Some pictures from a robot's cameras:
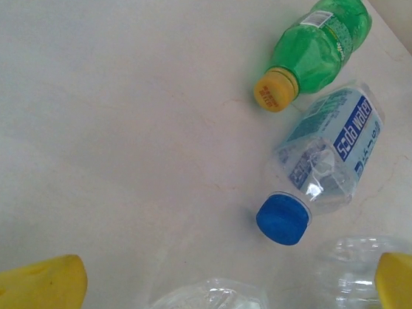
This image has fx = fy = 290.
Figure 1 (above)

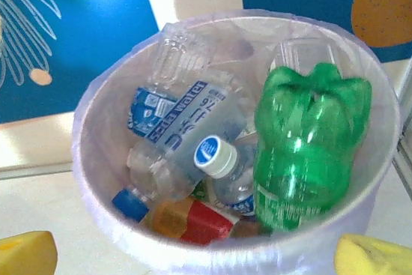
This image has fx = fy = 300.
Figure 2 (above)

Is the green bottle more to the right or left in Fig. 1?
right
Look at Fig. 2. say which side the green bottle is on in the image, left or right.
right
